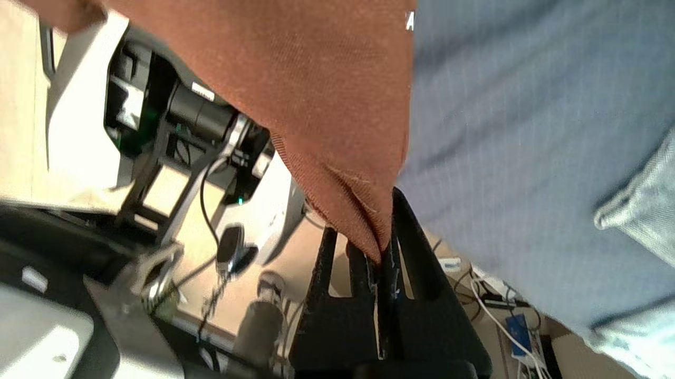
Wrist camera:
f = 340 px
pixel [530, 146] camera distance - 207mm
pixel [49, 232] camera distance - 361mm
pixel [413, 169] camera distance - 247mm
